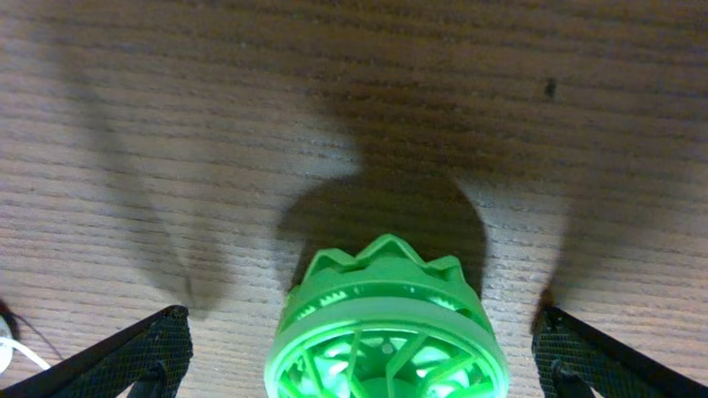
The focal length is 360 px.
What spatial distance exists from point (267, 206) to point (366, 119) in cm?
2.9

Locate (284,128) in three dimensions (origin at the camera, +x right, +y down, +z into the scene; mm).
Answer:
(-14, -14, 70)

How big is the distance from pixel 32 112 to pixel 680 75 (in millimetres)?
121

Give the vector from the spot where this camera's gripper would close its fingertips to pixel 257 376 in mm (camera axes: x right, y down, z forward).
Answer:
(-31, 22, 18)

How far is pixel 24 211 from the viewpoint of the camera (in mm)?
83

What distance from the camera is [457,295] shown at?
70 millimetres

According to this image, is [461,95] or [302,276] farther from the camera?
[302,276]

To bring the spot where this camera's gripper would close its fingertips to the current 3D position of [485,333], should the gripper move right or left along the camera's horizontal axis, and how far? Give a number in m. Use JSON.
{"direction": "right", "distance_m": 0.025}

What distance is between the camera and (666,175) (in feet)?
0.235

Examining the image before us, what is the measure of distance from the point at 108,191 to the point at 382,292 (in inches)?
2.52

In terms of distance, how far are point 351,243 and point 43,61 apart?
69 mm

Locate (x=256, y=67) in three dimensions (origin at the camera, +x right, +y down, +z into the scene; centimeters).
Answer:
(-1.8, -2.4, 6.4)

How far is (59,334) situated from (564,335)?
0.461 ft

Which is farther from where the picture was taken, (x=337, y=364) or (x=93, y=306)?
(x=93, y=306)

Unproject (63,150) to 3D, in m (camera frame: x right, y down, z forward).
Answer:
(-0.062, -0.010, 0.075)

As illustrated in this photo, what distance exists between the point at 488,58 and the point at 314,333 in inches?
2.29

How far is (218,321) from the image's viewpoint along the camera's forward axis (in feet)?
0.330

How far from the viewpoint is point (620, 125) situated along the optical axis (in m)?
0.067

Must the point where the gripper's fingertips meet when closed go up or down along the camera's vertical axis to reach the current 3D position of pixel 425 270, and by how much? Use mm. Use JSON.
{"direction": "up", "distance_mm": 19}

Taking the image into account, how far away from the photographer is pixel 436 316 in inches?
2.56

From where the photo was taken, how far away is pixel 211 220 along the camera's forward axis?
8.2cm

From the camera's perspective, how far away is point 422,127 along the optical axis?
6.9 cm

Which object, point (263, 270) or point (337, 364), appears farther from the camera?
point (263, 270)

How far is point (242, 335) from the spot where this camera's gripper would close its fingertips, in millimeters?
33

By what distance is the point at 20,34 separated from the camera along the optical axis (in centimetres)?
6.3
